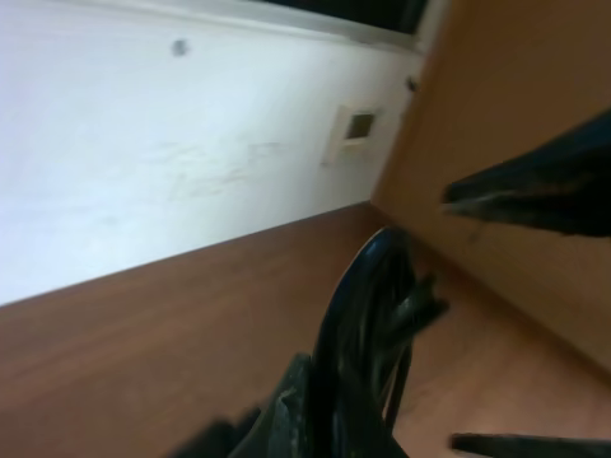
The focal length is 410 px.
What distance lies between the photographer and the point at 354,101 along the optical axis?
0.799 metres

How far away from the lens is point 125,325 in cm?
56.6

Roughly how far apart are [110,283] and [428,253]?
65.0 cm

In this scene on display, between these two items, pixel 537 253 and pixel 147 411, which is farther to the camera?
pixel 537 253

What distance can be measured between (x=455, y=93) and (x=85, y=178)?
2.380 ft

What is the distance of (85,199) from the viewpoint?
0.539 meters

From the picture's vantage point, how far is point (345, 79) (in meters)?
0.746

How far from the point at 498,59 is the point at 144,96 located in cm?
66.8

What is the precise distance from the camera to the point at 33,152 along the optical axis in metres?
0.464

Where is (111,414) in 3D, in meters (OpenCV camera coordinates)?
(-0.212, 0.203, 0.463)

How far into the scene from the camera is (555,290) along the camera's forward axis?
800 mm

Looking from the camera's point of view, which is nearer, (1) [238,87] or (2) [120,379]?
(2) [120,379]

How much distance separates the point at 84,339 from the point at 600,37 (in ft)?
3.024

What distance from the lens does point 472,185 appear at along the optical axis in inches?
6.18

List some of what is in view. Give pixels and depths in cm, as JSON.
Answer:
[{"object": "white wall", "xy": [115, 152], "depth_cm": 52.8}, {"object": "small wall plate", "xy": [358, 127], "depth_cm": 84.7}]

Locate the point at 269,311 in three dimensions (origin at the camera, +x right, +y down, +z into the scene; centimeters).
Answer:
(-5.6, 12.9, 65.3)

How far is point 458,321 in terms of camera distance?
757 mm

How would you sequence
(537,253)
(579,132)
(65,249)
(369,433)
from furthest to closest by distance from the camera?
(537,253)
(65,249)
(579,132)
(369,433)
